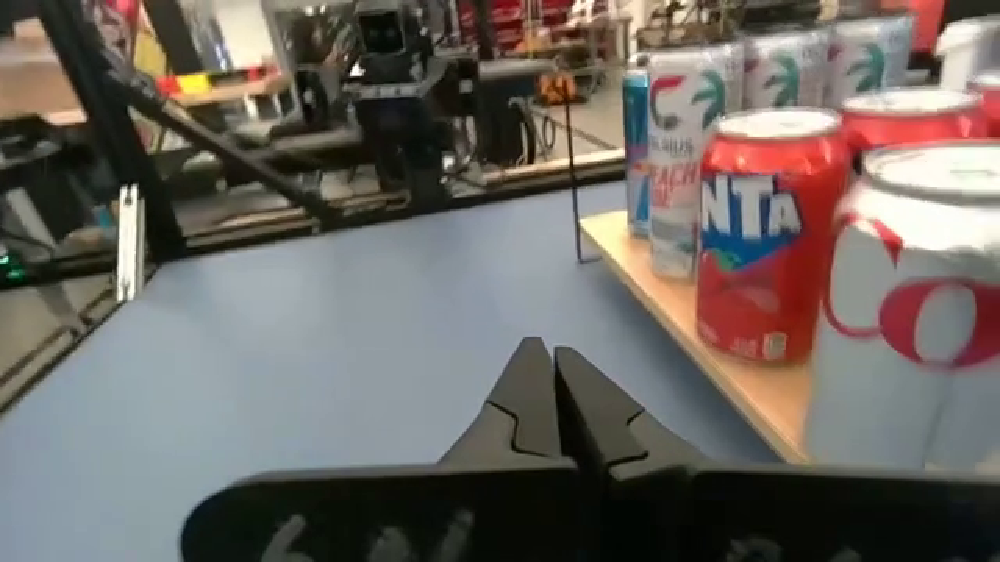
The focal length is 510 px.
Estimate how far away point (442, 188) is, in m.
0.718
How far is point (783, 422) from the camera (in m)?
0.221
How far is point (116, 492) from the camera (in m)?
0.294
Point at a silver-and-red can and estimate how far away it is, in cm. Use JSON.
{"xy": [903, 412], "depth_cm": 17.1}
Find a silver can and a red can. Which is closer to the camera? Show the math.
Silver can: at (696, 72), depth ≈ 29.5 cm
Red can: at (775, 164), depth ≈ 21.9 cm
Comparison: 21.9 < 29.5
Answer: red can
